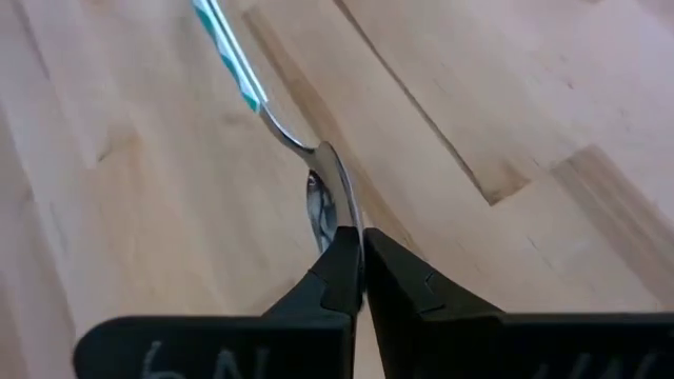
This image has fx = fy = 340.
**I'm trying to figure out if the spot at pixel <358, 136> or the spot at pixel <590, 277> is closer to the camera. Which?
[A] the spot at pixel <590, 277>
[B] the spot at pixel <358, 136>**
[A] the spot at pixel <590, 277>

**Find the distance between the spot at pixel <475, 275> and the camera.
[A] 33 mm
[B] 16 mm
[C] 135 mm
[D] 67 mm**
[C] 135 mm

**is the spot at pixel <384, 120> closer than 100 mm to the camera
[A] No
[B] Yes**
[A] No

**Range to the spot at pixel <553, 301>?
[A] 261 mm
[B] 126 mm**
[B] 126 mm

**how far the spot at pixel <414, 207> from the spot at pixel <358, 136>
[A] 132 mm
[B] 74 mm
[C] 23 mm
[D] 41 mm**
[D] 41 mm

